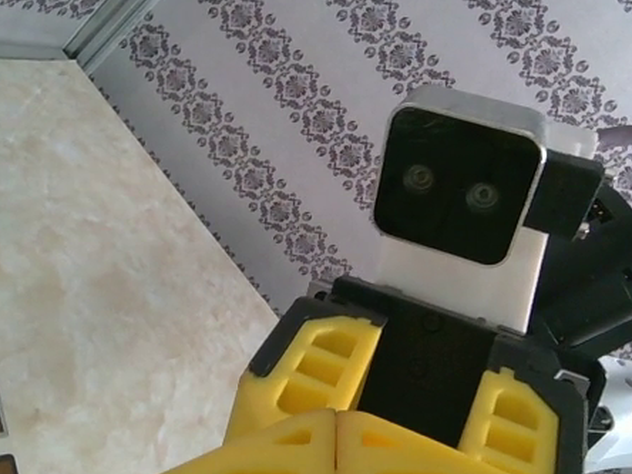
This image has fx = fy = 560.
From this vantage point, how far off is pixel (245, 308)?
Depth: 28.8 inches.

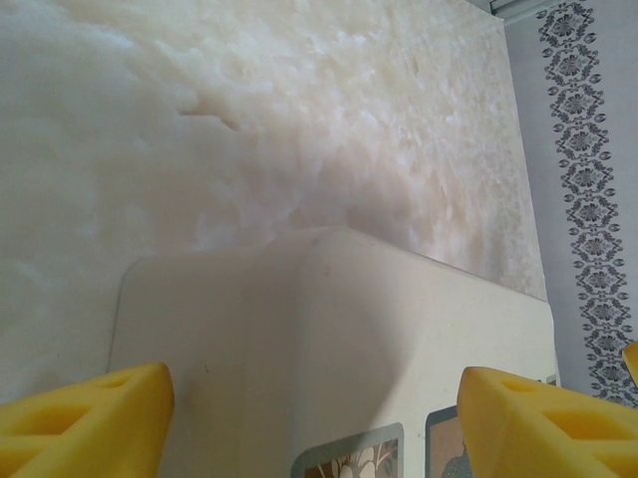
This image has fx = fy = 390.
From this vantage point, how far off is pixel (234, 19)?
Depth: 7.0 inches.

